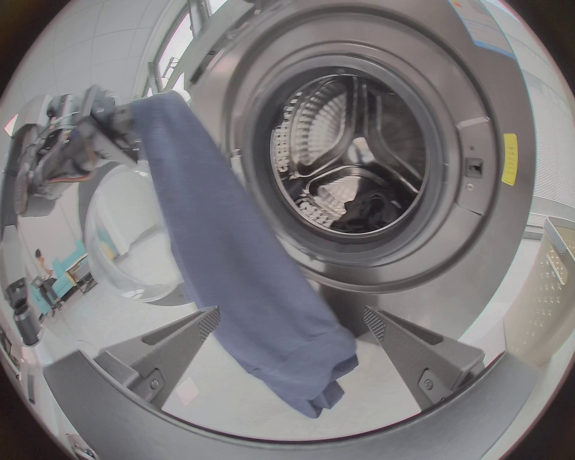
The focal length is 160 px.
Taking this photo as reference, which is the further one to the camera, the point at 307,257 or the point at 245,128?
the point at 307,257

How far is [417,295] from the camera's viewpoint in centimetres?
20.3

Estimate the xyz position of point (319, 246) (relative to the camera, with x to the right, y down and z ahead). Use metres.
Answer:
(0.063, 0.034, 0.314)

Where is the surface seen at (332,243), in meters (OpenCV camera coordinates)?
(0.092, 0.028, 0.318)

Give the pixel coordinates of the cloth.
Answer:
(240, 257)

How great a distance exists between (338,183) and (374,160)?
14.2 cm

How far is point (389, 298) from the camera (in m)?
0.24

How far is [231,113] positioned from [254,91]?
71 mm

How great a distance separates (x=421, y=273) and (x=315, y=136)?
480 millimetres

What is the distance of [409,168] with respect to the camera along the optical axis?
1.129 feet

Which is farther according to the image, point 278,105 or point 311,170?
point 311,170

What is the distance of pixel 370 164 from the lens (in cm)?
40.2

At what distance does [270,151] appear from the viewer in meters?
0.30

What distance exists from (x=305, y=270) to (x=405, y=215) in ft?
0.77

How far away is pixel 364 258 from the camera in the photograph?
0.24 metres

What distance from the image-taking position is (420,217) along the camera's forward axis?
16.0 cm

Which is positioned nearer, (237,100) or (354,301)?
(237,100)

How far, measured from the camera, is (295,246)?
1.105 ft
